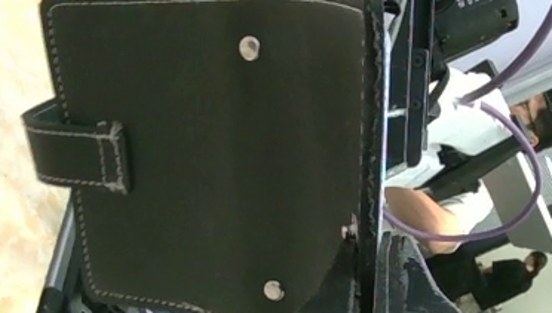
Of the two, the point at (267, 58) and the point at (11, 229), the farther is the point at (11, 229).
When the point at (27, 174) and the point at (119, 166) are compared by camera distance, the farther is the point at (27, 174).
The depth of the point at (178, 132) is 16 centimeters.
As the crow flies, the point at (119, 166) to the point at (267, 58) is 5 centimeters.
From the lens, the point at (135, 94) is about 16 centimeters away.
